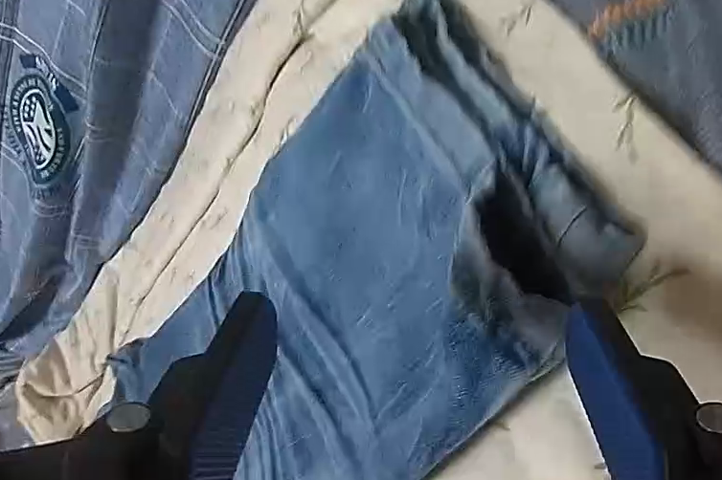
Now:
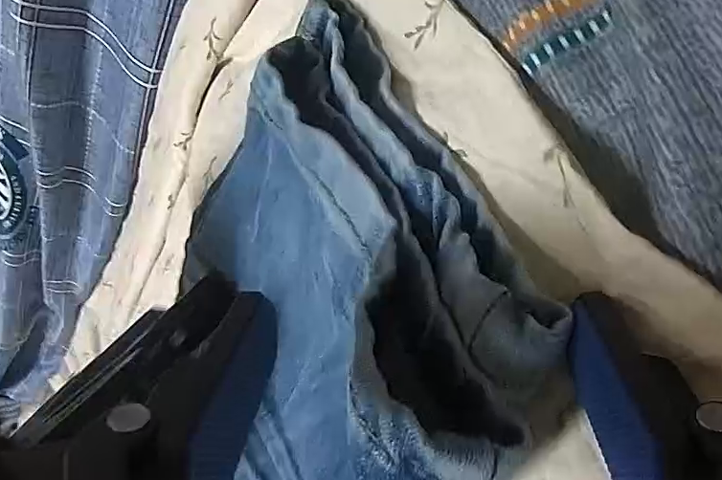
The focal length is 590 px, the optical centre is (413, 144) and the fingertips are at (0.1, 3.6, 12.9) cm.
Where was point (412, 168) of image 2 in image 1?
[509, 118]
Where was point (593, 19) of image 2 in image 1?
[658, 17]
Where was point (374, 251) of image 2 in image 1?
[477, 179]
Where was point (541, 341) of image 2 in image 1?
[618, 244]
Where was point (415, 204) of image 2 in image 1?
[509, 146]
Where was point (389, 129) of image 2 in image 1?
[491, 88]
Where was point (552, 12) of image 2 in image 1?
[629, 10]
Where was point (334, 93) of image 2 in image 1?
[441, 58]
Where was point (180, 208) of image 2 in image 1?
[242, 165]
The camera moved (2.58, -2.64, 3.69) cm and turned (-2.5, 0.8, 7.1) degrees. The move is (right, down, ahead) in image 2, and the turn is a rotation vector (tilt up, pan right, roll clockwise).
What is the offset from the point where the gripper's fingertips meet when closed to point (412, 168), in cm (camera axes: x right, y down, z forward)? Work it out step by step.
Match in image 1: (509, 118)
Lens distortion: small
Corrected for the turn = (509, 118) rotated by (2.5, -0.8, -7.1) degrees = (495, 81)
Parallax in y = 81 - 168 = -87 px
Pixels from centre = 81 - 144 = -63 px
Depth = (focal length * move down - pixels from centre * move ahead) / parallax = (590 * (-2.64) - (-63) * 3.69) / (-87) = (-1557.6 - (-232.47)) / (-87) = -1325.13 / (-87) = 15.2 cm
Right of the camera = (x - centre x) * depth / focal length = (412 - 413) * 15.2 / 590 = 0.0 cm
Down from the camera = (y - centre y) * depth / focal length = (168 - 144) * 15.2 / 590 = 0.6 cm
Offset = (right, down, depth) - fingertips = (0.0, 0.6, 15.2) - (0.1, 3.6, 12.9) = (-0.1, -3.0, 2.3) cm
If I closed now, would that point be between the fingertips? no
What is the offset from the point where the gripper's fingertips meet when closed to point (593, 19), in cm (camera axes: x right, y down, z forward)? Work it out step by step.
Match in image 1: (658, 17)
Lens distortion: too large to triangulate
Depth: about 12.6 cm
Right of the camera: about 4.0 cm
Down from the camera: about -2.8 cm
Offset = (right, down, depth) - fingertips = (4.0, -2.8, 12.6) - (0.1, 3.6, 12.9) = (3.9, -6.4, -0.3) cm
If I closed now, would that point be between the fingertips? no
